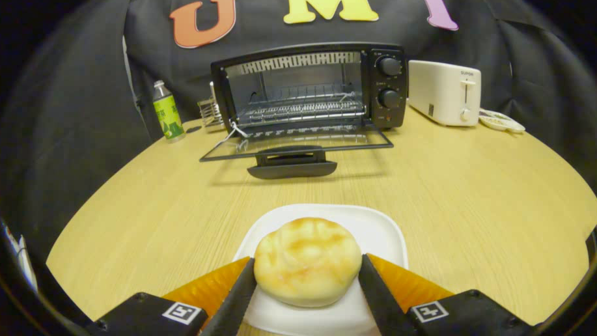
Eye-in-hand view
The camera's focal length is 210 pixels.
[INFO] the wooden counter located at x=472, y=200 camera range: 177 mm
[INFO] farther from lens, the green bottle or the spot at x=180, y=251: The green bottle
[INFO] dark handle visible: Yes
[INFO] black toaster oven in frame: Yes
[INFO] viewer distance to the spot at x=405, y=254: 136 mm
[INFO] more distant: the spot at x=318, y=115 or the spot at x=462, y=191: The spot at x=318, y=115
